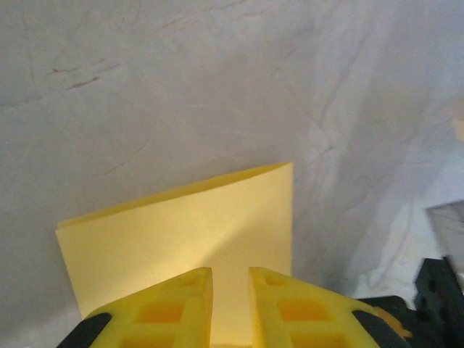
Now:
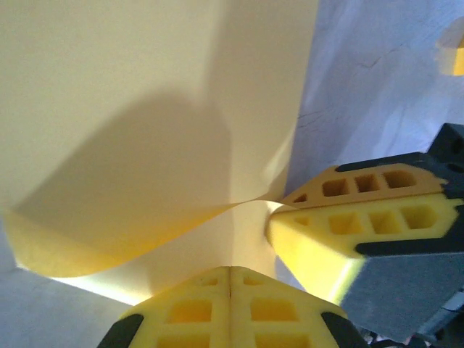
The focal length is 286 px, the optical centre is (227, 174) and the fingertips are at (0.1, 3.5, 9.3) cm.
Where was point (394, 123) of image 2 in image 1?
[401, 226]
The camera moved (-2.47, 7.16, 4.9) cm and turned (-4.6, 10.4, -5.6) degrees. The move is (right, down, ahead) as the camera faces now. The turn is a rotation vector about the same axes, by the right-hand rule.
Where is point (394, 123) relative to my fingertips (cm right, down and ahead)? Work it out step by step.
In image 1: (401, 226)
Lens distortion: small
Without the rotation = (401, 226) rotated by (4.6, -10.4, 5.6) degrees = (331, 212)
Disparity in y = 212 - 123 = 89 px
Pixels from centre = 212 - 174 = 38 px
Depth = (focal length * move down - pixels from centre * move ahead) / disparity = (286 * 7.16 - 38 * 4.9) / 89 = (2047.76 - 186.2) / 89 = 1861.56 / 89 = 20.9 cm
Right of the camera ≈ 12.4 cm
Down from the camera ≈ -3.8 cm
From the fingertips = (right, down, depth) - fingertips = (12.4, -3.8, 20.9) - (0.1, 3.5, 9.3) = (12.3, -7.3, 11.6) cm
If I closed now, would that point be between the fingertips? no
